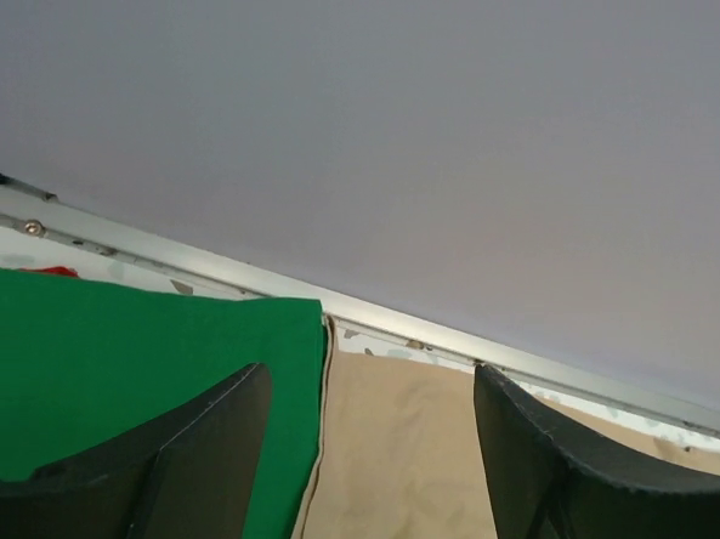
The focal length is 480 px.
the cloth at (101, 357) side-to-side offset: left by 5.8 inches
the cloth at (101, 357) distance along gripper axis: 2.4 inches
